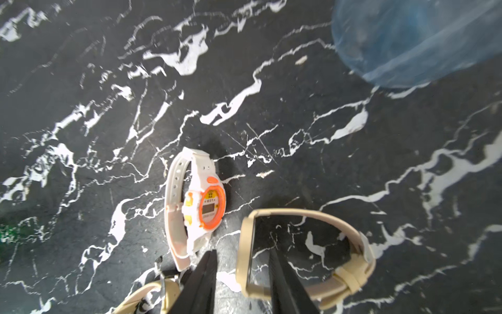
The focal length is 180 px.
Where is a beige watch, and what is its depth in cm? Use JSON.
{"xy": [323, 290], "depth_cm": 9.4}
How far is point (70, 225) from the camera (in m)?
0.149
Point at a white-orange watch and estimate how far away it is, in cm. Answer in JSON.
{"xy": [197, 214], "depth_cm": 9.8}
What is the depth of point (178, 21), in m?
0.141
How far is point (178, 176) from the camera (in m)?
0.129
